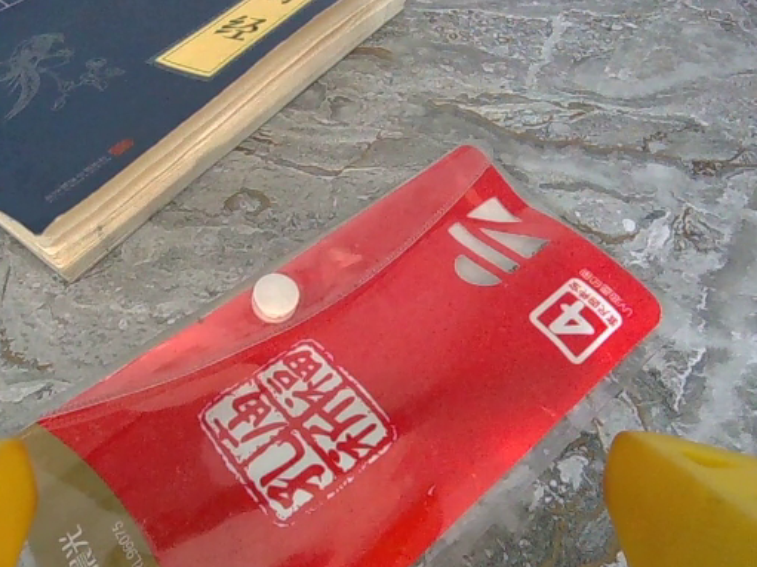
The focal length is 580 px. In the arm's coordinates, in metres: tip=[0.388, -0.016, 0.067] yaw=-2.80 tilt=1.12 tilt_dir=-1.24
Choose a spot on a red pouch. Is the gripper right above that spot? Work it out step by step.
Red pouch: pixel (342, 394)
Where the gripper would land: (319, 525)
Gap right in the image ≈ 0.006 m
Gap up in the image ≈ 0.030 m
Image right, in the arm's axes = (cos(yaw), sin(yaw)) = (cos(-2.80), sin(-2.80)) = (-0.942, -0.335)
Image up, in the arm's axes = (-sin(yaw), cos(yaw)) = (0.335, -0.942)
Move = gap right · image right + gap up · image up = 0.006 · (-0.942, -0.335) + 0.030 · (0.335, -0.942) = (0.004, -0.030) m
New position = tip + move = (0.388, -0.016) + (0.004, -0.030) = (0.392, -0.046) m
Distance to move = √(0.004² + (-0.030)²) = 0.030 m
Lined up (within 0.02 m)? 0.030 ≥ 0.02, so no
